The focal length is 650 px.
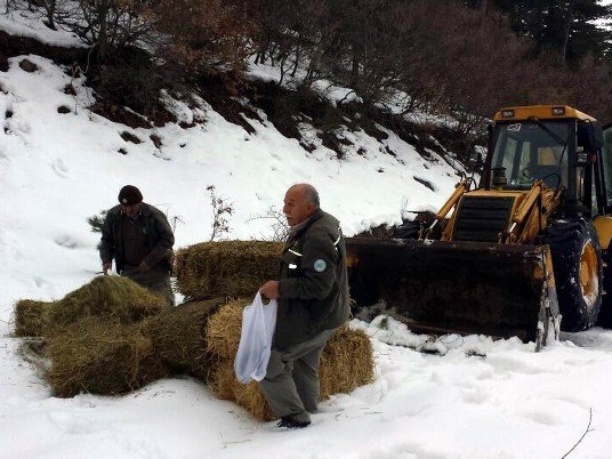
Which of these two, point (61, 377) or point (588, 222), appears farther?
point (588, 222)

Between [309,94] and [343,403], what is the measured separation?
12.6 meters

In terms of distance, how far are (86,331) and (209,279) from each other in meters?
1.06

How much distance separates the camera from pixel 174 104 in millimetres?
12972

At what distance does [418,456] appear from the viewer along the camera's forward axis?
356 centimetres

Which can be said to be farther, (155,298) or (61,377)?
(155,298)

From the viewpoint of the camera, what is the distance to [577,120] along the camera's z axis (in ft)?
24.6

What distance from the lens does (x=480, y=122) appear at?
761 inches

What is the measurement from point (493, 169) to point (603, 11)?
94.5 feet

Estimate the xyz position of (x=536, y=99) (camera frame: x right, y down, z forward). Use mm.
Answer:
(7133, -4018, 20169)

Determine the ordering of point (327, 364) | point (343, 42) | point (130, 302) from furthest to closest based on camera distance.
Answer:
point (343, 42) → point (130, 302) → point (327, 364)

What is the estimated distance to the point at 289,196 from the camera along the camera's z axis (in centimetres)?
419

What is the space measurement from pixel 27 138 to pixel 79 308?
17.2 feet

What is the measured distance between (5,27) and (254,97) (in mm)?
5586

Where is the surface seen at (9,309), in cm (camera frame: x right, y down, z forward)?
(-305, 83, 672)

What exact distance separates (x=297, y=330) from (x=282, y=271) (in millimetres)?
390

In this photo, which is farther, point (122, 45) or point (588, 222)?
point (122, 45)

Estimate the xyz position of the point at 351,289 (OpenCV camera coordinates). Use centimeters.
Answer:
(48, 63, 690)

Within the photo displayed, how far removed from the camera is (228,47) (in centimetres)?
1279

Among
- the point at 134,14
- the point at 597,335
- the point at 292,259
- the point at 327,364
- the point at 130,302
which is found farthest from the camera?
the point at 134,14

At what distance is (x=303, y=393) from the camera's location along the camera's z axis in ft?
14.8

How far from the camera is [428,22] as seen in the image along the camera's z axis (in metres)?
19.4

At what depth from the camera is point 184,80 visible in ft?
44.4
